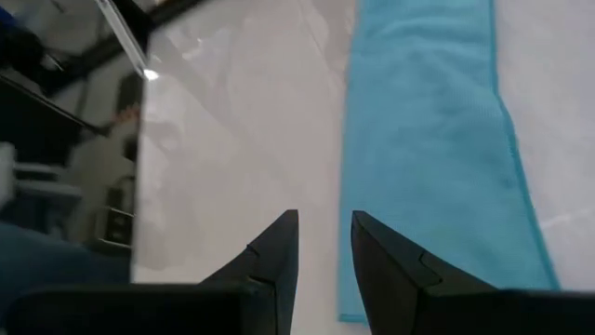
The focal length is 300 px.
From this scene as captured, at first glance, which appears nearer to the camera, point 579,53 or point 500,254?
point 500,254

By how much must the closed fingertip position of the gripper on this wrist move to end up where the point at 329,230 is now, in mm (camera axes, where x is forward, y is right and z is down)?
(166, 18, 37)

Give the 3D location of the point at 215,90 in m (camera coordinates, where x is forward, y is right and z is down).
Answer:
(0.431, -0.120, -0.113)

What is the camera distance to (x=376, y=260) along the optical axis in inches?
3.13

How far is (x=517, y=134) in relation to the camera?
0.812ft

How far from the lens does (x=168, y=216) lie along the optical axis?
14.13 inches

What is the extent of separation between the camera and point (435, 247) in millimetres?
235

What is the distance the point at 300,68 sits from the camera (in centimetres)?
38.4

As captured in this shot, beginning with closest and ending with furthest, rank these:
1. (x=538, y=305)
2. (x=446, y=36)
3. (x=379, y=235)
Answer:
(x=538, y=305) < (x=379, y=235) < (x=446, y=36)

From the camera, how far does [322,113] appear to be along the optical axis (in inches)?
13.28

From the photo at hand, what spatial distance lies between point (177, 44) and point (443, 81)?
454mm

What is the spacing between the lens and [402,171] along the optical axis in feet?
0.894

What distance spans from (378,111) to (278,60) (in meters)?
0.172

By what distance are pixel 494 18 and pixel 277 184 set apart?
281 millimetres

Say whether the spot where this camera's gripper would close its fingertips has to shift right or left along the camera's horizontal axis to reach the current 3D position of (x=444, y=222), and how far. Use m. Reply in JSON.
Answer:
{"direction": "right", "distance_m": 0.107}

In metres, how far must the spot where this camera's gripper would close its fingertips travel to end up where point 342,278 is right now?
0.162

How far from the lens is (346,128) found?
1.036 ft

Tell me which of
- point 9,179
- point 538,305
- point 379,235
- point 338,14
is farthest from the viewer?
point 9,179

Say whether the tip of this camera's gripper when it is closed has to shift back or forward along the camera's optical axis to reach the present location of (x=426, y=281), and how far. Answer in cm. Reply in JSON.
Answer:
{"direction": "back", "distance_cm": 5.0}

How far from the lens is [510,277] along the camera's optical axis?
20.7 centimetres

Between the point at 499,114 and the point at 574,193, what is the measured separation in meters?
0.081

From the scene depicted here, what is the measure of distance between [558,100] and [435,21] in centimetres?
15.0

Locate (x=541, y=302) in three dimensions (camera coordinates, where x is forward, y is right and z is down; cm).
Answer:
(3.5, 2.8, 1.6)

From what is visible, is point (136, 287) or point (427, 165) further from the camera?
point (427, 165)

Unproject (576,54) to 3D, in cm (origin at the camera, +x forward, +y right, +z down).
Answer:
(25.7, 24.0, -9.9)

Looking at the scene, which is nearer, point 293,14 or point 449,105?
point 449,105
